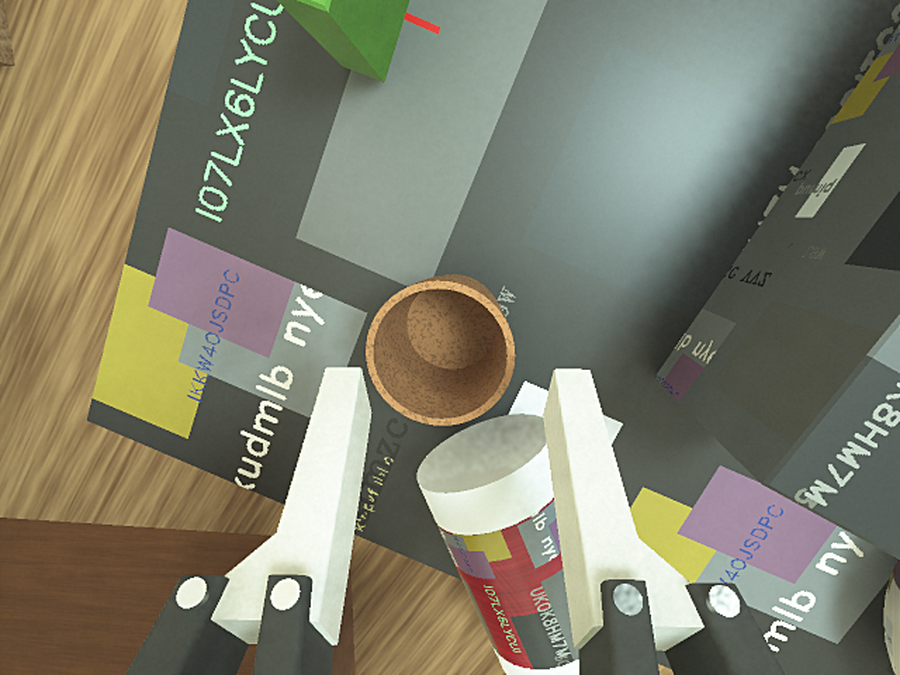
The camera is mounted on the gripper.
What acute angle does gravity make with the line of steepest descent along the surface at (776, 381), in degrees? 0 deg
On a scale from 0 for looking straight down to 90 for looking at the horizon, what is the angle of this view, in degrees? 14 deg
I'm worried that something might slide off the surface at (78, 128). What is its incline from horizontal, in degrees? 0 deg
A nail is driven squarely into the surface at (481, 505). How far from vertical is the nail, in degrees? 5 deg
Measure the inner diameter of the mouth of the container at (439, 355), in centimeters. 3.9cm
